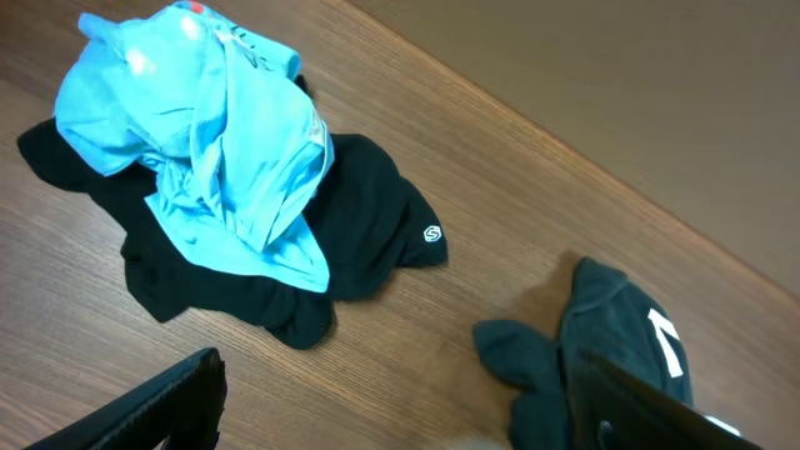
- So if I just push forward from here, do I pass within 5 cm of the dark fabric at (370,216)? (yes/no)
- No
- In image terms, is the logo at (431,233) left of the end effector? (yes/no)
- No
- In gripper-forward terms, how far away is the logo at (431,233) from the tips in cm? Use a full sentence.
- The forward offset of the logo at (431,233) from the gripper's fingertips along the gripper's axis is 31.0 cm.
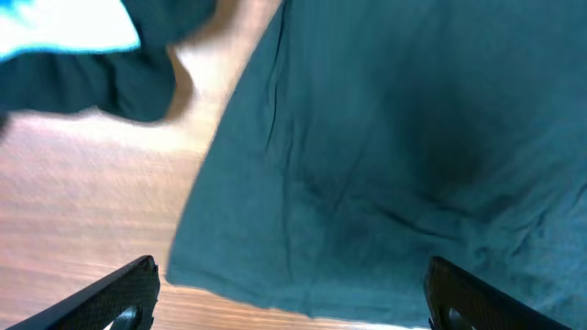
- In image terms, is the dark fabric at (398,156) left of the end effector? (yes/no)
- No
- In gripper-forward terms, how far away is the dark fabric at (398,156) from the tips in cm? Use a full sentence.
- The forward offset of the dark fabric at (398,156) from the gripper's fingertips along the gripper's axis is 17.9 cm.
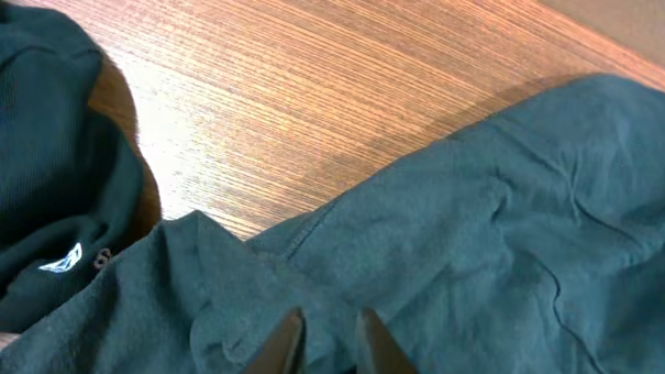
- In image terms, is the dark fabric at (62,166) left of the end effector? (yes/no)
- Yes
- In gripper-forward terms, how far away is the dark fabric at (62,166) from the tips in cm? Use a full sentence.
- The forward offset of the dark fabric at (62,166) from the gripper's fingertips along the gripper's axis is 7.1 cm.
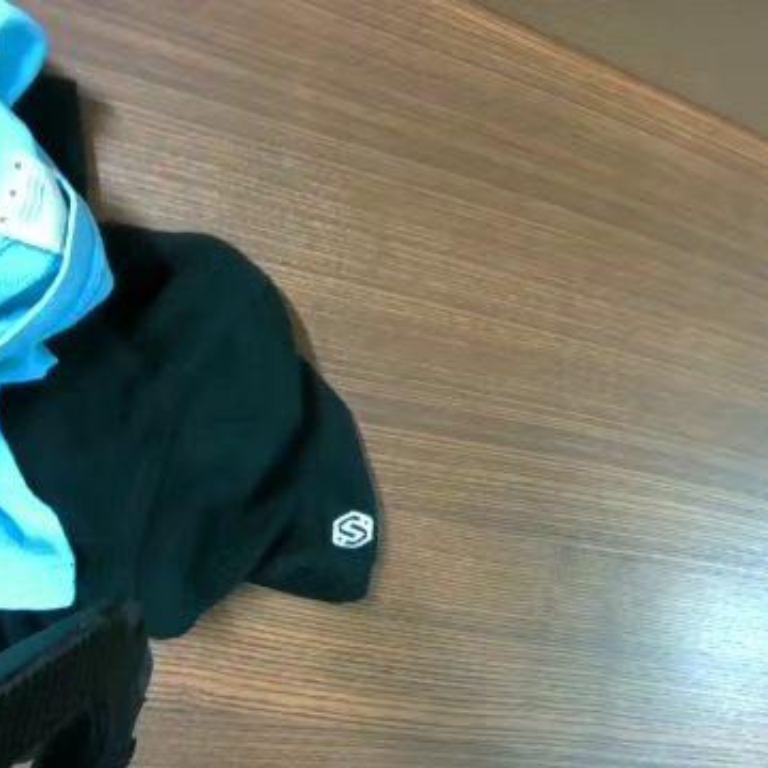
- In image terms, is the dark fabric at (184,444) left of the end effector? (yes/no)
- Yes
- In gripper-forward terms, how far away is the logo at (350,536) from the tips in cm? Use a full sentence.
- The forward offset of the logo at (350,536) from the gripper's fingertips along the gripper's axis is 17.8 cm.
